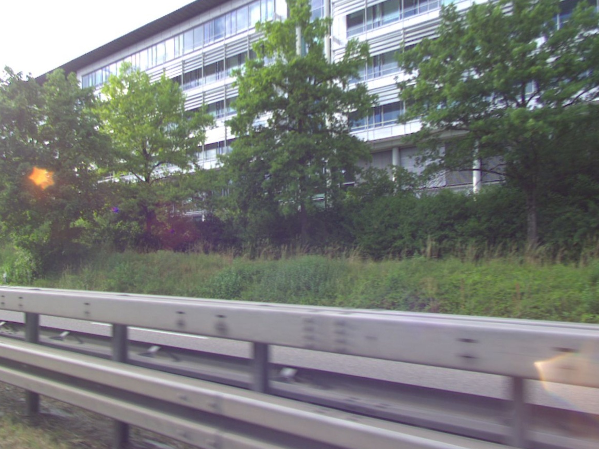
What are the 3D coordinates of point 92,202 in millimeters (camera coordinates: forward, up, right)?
(26675, 1193, -11054)

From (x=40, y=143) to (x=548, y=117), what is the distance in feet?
77.7

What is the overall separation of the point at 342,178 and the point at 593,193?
9.81 metres

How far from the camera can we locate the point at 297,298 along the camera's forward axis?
17601 mm

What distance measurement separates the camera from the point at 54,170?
2673 centimetres

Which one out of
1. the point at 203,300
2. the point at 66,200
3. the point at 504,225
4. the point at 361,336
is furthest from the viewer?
the point at 66,200

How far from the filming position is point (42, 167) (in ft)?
84.2

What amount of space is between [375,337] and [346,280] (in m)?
6.44

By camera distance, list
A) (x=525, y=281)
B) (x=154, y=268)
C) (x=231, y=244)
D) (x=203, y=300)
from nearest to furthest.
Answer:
(x=525, y=281) → (x=203, y=300) → (x=154, y=268) → (x=231, y=244)

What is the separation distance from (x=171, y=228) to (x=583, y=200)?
23422 millimetres

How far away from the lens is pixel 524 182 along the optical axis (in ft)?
76.5

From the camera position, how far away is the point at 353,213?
28352 millimetres

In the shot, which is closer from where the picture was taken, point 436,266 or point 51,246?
point 436,266

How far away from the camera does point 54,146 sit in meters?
27.0

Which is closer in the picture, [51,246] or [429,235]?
[429,235]

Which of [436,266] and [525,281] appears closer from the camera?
[525,281]

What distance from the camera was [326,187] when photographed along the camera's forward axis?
23998mm

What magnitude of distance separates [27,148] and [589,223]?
26.1 meters

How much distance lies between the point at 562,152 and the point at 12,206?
81.2ft

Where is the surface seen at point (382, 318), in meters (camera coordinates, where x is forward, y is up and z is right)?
(15.58, -2.68, 2.37)

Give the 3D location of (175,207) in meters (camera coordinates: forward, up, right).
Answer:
(37.24, 1.19, -9.07)

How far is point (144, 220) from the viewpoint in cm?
3667

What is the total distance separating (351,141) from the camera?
83.2 feet
